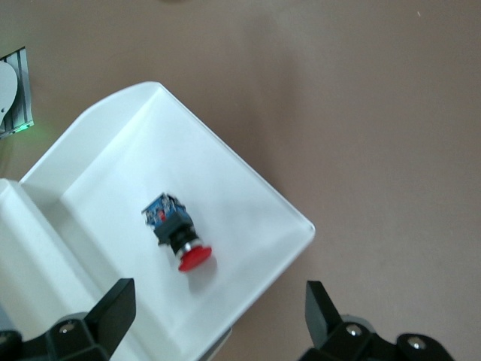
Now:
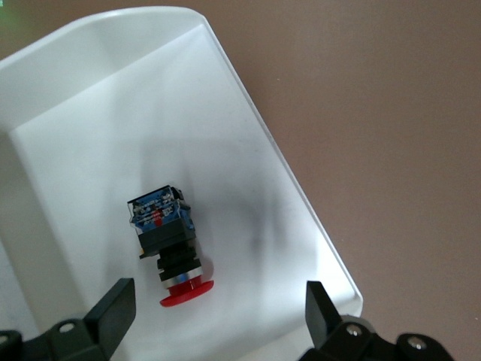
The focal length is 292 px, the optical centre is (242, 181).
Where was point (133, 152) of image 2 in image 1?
[139, 183]
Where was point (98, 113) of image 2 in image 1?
[111, 166]
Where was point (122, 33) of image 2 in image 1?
[111, 110]
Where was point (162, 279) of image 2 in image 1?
[175, 253]
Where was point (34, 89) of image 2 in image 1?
[68, 163]
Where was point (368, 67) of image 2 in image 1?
[298, 72]
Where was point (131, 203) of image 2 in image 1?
[144, 212]
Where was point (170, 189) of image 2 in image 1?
[166, 195]
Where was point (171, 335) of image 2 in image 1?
[196, 296]
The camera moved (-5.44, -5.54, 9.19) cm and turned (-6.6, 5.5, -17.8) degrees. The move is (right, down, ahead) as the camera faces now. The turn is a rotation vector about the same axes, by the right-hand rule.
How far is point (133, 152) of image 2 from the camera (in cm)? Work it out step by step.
Same point in image 1: (139, 183)
Lens distortion: small
Without the rotation = (139, 183) rotated by (6.6, -5.5, 17.8) degrees = (115, 111)
Parallax in y = 111 - 152 = -41 px
Pixels from centre = 111 - 181 = -70 px
Depth = (focal length × move down - pixels from centre × move ahead) / parallax = (292 × (-5.54) - (-70) × 9.19) / (-41) = (-1617.68 - (-643.3)) / (-41) = -974.38 / (-41) = 23.8 cm
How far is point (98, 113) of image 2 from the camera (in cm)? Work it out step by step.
Same point in image 1: (111, 166)
Lens distortion: small
Without the rotation = (111, 166) rotated by (6.6, -5.5, 17.8) degrees = (90, 84)
Parallax in y = 84 - 113 = -29 px
Pixels from centre = 84 - 181 = -97 px
Depth = (focal length × move down - pixels from centre × move ahead) / parallax = (292 × (-5.54) - (-97) × 9.19) / (-29) = (-1617.68 - (-891.43)) / (-29) = -726.25 / (-29) = 25.0 cm
